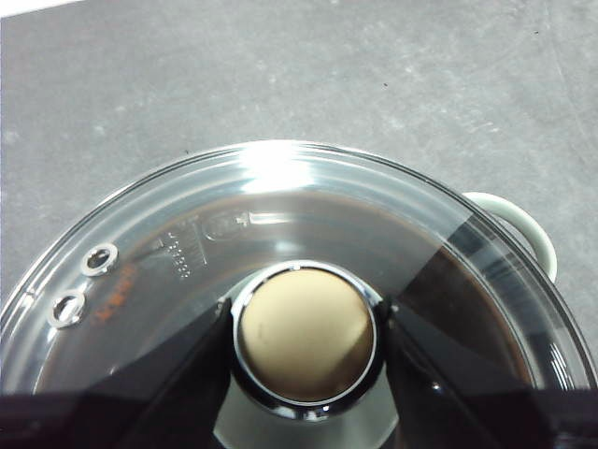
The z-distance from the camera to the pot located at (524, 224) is 22.7 cm.
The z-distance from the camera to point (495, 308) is 19.6 cm.
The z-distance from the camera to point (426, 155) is 40.5 cm.
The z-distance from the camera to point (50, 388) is 17.9 cm.
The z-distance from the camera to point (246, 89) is 44.4 cm.
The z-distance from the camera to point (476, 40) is 49.8 cm.
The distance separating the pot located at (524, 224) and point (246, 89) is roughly 31.5 cm.
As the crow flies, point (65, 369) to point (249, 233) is 10.1 cm.
